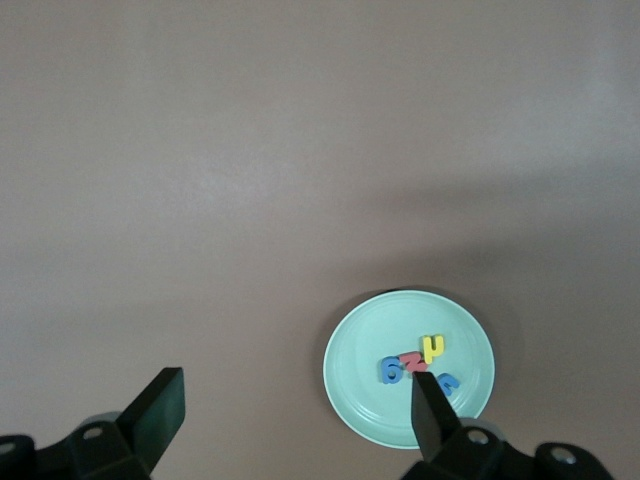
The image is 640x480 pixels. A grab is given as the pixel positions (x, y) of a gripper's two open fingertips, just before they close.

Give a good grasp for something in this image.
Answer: [[428, 375], [496, 389]]

